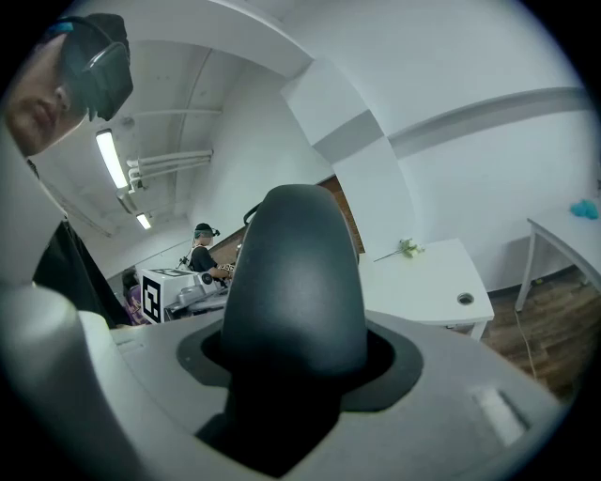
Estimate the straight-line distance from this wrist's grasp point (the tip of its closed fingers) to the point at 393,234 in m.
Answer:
0.944

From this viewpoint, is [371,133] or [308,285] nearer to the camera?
[308,285]

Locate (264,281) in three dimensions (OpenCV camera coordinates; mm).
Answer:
(-17, 21, 69)

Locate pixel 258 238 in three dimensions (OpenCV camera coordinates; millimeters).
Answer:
(-23, -1, 80)

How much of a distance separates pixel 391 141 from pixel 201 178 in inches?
116.36

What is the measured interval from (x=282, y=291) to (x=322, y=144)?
958 mm

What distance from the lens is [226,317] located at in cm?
6.6

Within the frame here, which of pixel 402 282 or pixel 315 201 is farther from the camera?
pixel 402 282

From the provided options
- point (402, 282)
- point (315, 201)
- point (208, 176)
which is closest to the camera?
point (315, 201)

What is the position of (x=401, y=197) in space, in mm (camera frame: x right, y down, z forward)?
(615, -251, 735)

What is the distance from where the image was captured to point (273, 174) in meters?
1.352

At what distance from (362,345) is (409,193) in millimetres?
951

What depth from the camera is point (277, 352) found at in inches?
2.32

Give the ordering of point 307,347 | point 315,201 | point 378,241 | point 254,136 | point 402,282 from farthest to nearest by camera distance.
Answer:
point 254,136
point 378,241
point 402,282
point 315,201
point 307,347

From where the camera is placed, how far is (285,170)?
4.150 feet

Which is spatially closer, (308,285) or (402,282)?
(308,285)

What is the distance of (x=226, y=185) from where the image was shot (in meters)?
1.860

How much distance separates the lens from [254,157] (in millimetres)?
1432

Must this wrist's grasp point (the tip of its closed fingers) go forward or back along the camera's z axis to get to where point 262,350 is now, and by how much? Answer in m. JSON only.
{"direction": "back", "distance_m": 0.048}

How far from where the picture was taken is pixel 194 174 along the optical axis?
2425 mm

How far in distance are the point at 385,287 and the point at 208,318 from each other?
28.93 inches

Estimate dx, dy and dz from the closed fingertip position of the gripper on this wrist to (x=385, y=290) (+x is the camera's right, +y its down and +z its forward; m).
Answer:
(0.408, 0.186, 0.478)

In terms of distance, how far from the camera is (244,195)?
1.692 meters

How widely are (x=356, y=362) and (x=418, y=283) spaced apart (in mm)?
689

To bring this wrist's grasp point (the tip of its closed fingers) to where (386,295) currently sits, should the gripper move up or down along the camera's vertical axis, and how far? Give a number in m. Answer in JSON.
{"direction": "down", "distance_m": 0.198}

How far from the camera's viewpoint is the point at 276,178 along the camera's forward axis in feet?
4.429
